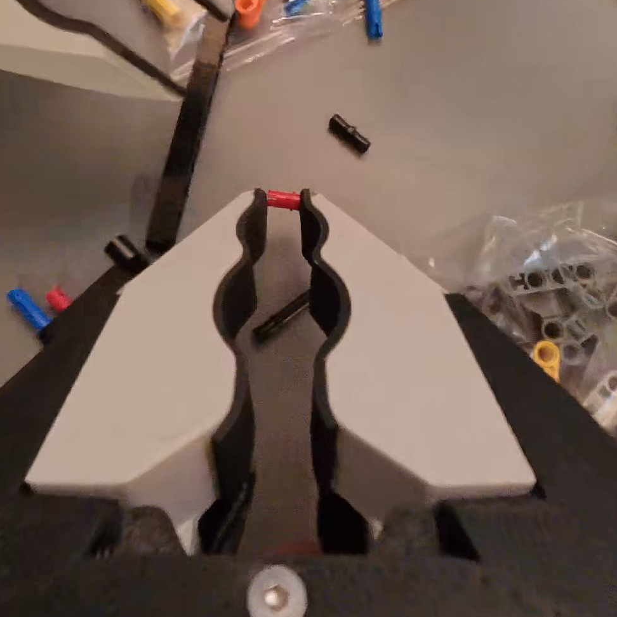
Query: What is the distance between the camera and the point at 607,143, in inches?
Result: Around 7.0 inches.
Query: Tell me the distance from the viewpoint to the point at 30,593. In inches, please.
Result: Close to 2.1 inches.
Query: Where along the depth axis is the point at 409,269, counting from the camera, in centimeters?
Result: The camera is 10.2 centimeters from the point at 409,269.
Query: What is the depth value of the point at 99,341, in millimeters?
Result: Close to 83 millimeters.
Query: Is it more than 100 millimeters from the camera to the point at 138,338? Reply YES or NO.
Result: NO.
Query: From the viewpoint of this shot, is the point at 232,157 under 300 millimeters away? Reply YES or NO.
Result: YES.
